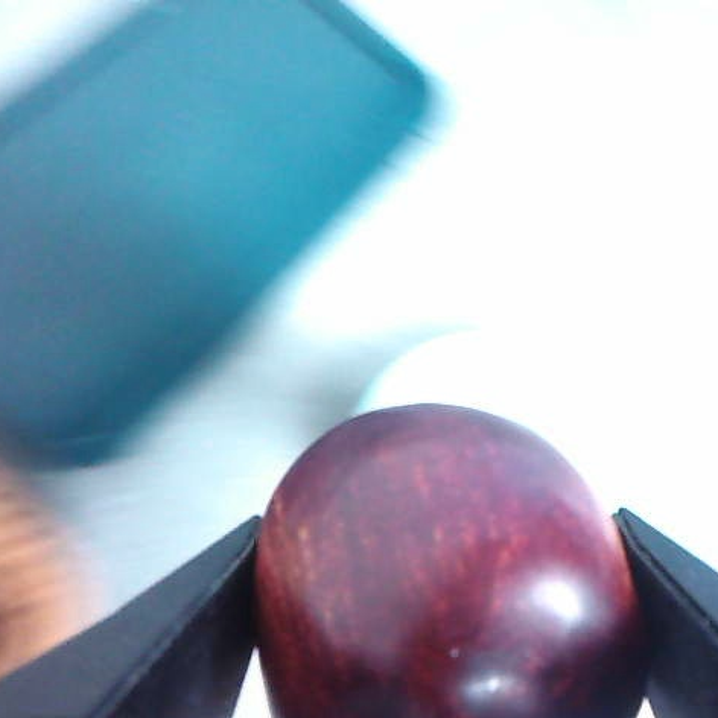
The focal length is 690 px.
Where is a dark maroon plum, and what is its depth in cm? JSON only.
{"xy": [443, 581], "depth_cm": 8.2}
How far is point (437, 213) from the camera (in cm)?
36.9
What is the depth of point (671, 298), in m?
0.388
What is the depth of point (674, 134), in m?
0.415
